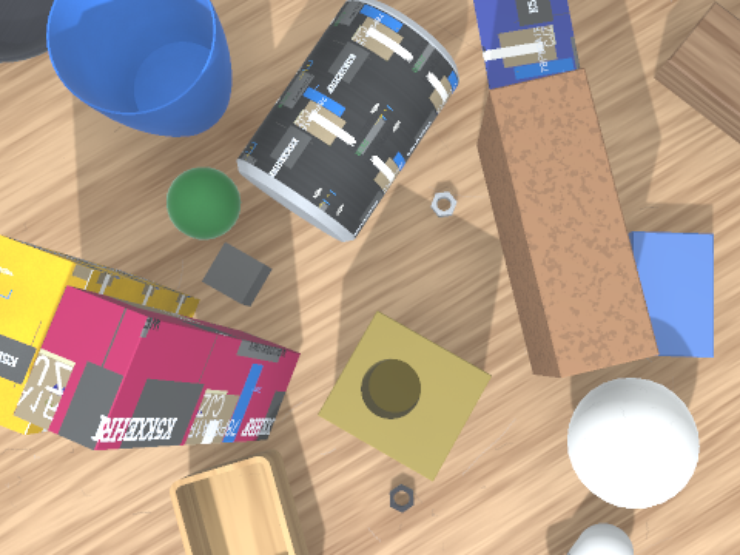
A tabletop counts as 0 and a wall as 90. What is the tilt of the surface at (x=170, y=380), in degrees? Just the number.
79

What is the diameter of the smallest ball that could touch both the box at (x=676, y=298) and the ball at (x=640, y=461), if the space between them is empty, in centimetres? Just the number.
1.5

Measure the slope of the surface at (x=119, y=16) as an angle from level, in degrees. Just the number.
82

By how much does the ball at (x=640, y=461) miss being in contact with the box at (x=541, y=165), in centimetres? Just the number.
1.1

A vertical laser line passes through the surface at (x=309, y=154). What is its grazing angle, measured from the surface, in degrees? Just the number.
89

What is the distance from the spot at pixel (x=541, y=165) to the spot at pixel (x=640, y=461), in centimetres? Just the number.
15.1

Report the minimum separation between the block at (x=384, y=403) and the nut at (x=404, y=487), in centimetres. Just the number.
1.7

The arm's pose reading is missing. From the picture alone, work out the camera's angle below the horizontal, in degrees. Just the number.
83

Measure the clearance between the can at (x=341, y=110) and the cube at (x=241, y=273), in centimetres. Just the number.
3.3

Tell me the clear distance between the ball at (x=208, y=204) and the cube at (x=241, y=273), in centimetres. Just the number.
0.6

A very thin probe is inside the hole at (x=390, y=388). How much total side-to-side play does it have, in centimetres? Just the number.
2.9

